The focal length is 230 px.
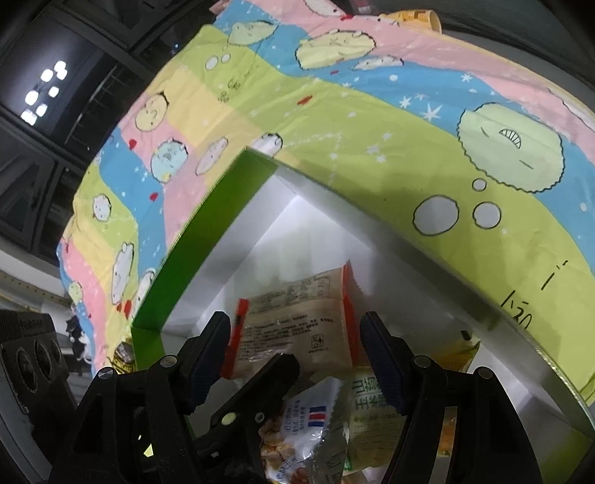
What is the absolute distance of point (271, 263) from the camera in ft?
0.63

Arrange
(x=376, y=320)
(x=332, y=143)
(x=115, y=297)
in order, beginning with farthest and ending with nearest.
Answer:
(x=115, y=297) → (x=332, y=143) → (x=376, y=320)

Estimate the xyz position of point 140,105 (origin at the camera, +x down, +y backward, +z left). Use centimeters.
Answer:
(-34.6, -40.9, 38.5)

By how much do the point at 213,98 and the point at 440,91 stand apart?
41.9 cm

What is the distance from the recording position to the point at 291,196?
0.20 meters

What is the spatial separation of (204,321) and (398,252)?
0.19 meters

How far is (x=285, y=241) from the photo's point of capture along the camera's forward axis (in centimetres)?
19.4

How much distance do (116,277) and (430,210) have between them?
0.65m

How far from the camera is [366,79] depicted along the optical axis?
242 mm

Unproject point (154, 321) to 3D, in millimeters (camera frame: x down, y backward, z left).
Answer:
(74, -184, 136)

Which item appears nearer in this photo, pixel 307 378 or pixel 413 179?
pixel 307 378

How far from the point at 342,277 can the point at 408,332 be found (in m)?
0.06

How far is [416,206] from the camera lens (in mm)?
152

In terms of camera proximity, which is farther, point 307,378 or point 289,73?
point 289,73

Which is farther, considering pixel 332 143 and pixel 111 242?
pixel 111 242

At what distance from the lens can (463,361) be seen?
2.98 inches

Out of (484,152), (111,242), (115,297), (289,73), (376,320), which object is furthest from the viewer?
(111,242)

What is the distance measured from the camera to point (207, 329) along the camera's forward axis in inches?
3.63

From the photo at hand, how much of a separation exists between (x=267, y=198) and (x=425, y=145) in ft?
0.47

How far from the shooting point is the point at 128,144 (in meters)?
0.42

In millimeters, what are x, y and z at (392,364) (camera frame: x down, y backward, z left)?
(43, -71, -34)

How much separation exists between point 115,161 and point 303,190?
55.9 cm

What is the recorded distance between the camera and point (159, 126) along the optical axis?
0.42 m
